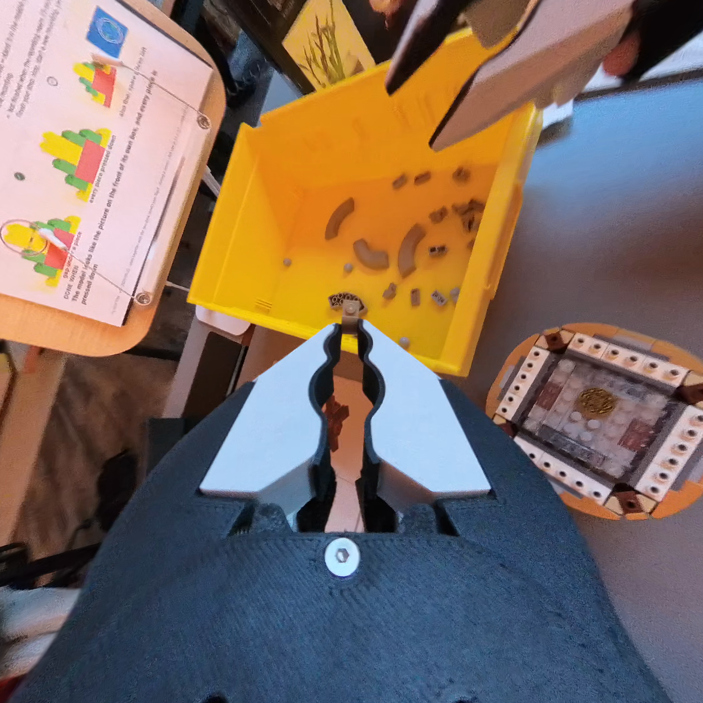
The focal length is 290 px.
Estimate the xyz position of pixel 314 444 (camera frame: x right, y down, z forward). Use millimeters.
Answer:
(-9, 24, 74)

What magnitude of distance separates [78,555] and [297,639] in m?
2.61

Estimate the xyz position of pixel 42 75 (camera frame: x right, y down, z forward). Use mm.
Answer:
(-262, -234, 250)

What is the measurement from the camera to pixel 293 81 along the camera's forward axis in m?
0.30

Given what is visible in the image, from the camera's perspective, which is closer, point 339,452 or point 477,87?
point 477,87

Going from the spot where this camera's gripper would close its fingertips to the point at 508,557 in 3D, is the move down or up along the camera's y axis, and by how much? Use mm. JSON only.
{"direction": "down", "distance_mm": 52}

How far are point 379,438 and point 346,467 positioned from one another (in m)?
0.23

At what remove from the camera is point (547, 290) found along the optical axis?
224 millimetres

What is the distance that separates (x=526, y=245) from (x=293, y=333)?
198 mm

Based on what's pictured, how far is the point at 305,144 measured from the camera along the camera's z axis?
32.3cm

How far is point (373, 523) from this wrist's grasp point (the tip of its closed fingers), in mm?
201

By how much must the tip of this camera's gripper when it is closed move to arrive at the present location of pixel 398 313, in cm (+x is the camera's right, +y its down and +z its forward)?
(4.7, -2.3, 13.7)

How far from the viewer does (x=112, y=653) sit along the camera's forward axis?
0.04 metres

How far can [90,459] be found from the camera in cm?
257.2

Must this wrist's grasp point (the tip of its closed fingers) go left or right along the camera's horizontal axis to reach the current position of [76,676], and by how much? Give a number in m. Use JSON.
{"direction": "left", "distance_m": 0.036}

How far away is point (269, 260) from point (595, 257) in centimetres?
33.7

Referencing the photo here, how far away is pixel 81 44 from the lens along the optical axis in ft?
0.85

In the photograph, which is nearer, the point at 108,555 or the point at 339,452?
the point at 108,555

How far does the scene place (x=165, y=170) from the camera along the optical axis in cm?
30.0

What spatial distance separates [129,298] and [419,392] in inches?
13.13

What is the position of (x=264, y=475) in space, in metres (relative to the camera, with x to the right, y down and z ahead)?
(-0.020, 0.028, 0.067)

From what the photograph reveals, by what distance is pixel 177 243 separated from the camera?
0.33 meters

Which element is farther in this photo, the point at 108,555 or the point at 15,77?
the point at 15,77

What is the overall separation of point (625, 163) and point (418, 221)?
0.505ft

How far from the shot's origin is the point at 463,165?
276mm

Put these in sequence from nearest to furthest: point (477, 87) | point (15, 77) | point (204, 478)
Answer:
point (204, 478)
point (477, 87)
point (15, 77)

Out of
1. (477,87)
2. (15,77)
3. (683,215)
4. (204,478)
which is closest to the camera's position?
(204,478)
